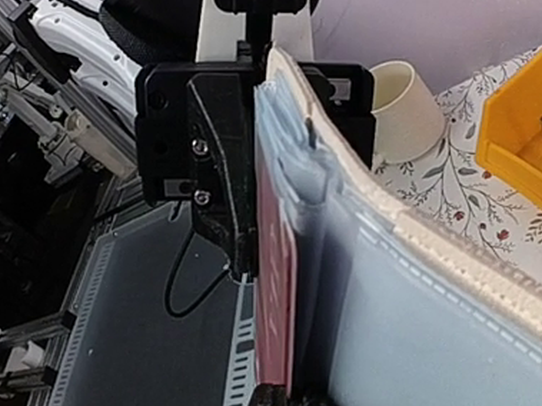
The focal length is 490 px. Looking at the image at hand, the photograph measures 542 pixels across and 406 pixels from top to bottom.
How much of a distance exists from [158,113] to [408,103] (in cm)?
38.7

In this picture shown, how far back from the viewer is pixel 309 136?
0.084 metres

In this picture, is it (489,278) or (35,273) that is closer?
(489,278)

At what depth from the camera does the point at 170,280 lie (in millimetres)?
707

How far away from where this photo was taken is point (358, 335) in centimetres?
7.7

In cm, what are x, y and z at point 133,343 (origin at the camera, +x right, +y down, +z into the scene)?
(-19.7, 20.5, 66.7)

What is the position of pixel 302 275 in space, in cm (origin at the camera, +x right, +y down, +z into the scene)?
(0.5, 1.3, 8.4)

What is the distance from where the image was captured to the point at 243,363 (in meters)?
0.520

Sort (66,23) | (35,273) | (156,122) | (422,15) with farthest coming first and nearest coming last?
1. (35,273)
2. (422,15)
3. (66,23)
4. (156,122)

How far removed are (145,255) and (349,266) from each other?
2.505 ft

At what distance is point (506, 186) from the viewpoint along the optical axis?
1.489 ft

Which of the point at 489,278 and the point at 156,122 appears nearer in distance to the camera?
the point at 489,278

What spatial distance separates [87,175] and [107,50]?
3.433 ft

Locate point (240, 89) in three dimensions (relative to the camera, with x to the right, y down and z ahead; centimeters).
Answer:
(-1.1, -4.1, 17.4)

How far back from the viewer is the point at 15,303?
3.009 meters

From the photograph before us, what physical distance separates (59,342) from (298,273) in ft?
2.765

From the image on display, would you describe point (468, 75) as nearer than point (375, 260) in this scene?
No

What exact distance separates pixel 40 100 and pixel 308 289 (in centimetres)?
133.1

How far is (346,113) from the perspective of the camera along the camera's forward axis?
0.212 m

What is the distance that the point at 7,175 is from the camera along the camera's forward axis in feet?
11.203

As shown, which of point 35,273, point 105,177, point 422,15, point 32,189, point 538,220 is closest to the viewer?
point 538,220

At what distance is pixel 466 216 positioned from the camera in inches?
18.33

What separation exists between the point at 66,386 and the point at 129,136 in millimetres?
421
